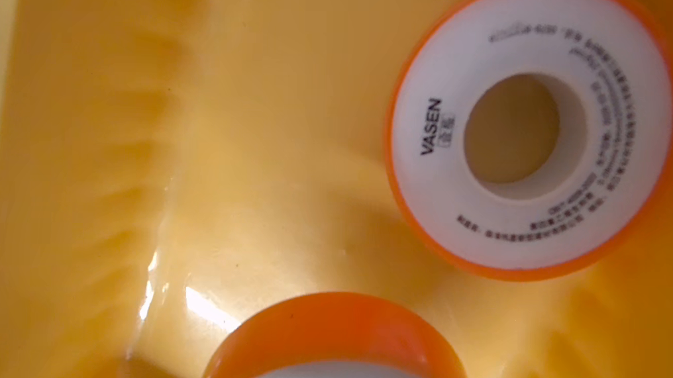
The white-faced spool @ 553,30: how wide? In m, please. No need to be exact. Leave out the unit.
=> 0.07
i need the depth for the orange-rimmed spool @ 332,369
In m, please. No need to be exact. Leave out the unit.
=> 0.09
